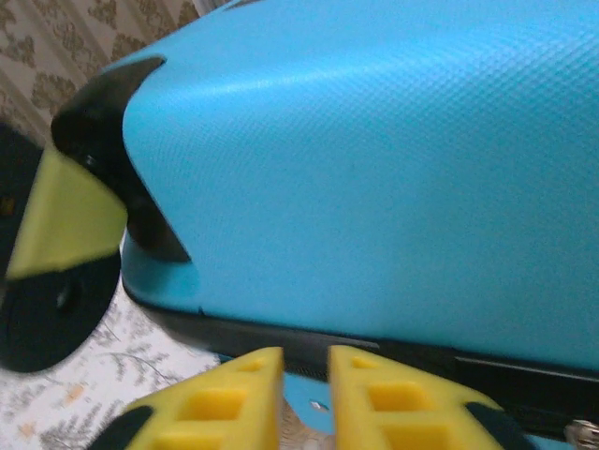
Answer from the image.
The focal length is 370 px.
Treating the picture as a map oriented with south at the top, which is further south: the shell at column 374, row 169 or the wheel at column 47, row 319?
Answer: The shell.
If the wrist turned the camera toward the wheel at column 47, row 319, would it be turning left or right?
Answer: Left.
Would the wheel at column 47, row 319 have to shift left in the image to move horizontally toward the shell at column 374, row 169?
Answer: No.
